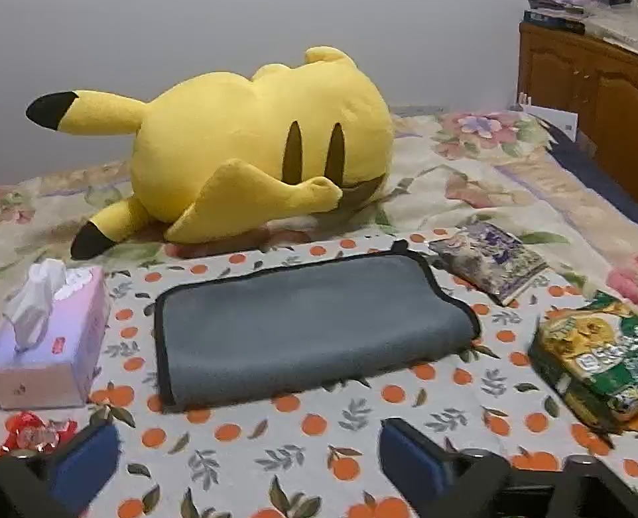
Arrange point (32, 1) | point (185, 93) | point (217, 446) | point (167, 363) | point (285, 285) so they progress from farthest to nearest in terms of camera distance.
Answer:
point (32, 1) > point (185, 93) > point (285, 285) > point (167, 363) > point (217, 446)

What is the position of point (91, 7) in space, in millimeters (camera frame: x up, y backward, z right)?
(851, -1344, -703)

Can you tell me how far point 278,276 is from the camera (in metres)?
0.554

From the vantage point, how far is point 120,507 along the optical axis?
0.302 meters

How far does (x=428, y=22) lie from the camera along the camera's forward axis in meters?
1.682

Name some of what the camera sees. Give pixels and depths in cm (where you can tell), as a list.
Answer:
- yellow plush toy (247, 152)
- red wrapper (35, 434): 33.9 cm
- orange-print cloth (247, 469): 34.0 cm
- grey towel (306, 328): 46.6 cm
- purple snack bag (489, 261): 54.8 cm
- green snack bag (603, 363): 38.3 cm

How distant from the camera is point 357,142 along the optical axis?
0.672 meters

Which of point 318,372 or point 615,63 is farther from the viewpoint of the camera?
point 615,63

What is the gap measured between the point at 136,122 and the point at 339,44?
1.228m

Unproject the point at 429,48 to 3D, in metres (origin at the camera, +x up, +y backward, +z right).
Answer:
(0.807, -1.737, 0.437)

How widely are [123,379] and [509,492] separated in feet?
1.323

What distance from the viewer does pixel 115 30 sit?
4.630 feet

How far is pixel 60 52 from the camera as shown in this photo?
138.5cm

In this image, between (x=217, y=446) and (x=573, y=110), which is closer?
(x=217, y=446)

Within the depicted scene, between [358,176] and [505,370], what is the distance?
358 millimetres

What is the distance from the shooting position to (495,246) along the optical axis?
0.573m

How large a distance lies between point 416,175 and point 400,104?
105.2 cm

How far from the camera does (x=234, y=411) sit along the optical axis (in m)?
0.391
